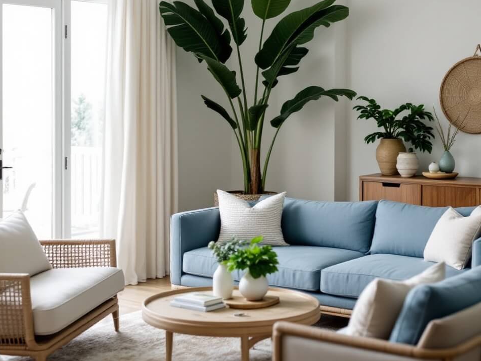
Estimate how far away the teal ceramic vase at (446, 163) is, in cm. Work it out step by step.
Endpoints: (446, 150), (446, 173)
Physical span ~ 18.8 cm
Apparent span = 173 - 150 = 23 px
Focal length ~ 820 px
Distance = focal length * physical span / apparent span = 820 * 18.8 / 23 = 670.3 cm
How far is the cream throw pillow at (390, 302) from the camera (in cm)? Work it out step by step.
Endpoints: (440, 262), (369, 338)
Physical span ~ 36.1 cm
Apparent span = sqrt((440 - 369)**2 + (338 - 262)**2) = 104 px
Distance = focal length * physical span / apparent span = 820 * 36.1 / 104 = 284.6 cm
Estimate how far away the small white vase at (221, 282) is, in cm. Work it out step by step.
Endpoints: (223, 264), (222, 299)
Physical span ~ 18.7 cm
Apparent span = sqrt((223 - 222)**2 + (299 - 264)**2) = 35 px
Distance = focal length * physical span / apparent span = 820 * 18.7 / 35 = 438.1 cm
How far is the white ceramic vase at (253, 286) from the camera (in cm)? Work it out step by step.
Endpoints: (247, 270), (247, 300)
Physical span ~ 15.9 cm
Apparent span = 300 - 270 = 30 px
Distance = focal length * physical span / apparent span = 820 * 15.9 / 30 = 434.6 cm
